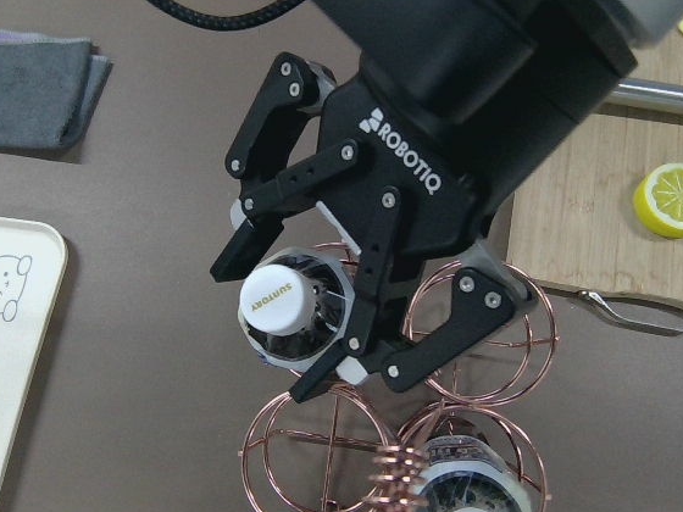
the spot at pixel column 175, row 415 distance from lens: 0.459 metres.
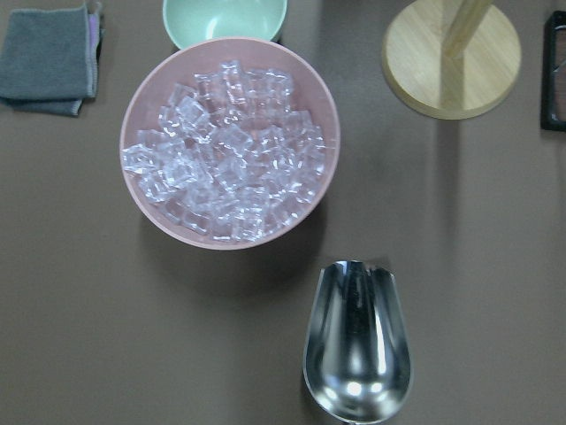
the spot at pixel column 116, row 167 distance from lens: 0.478 metres.
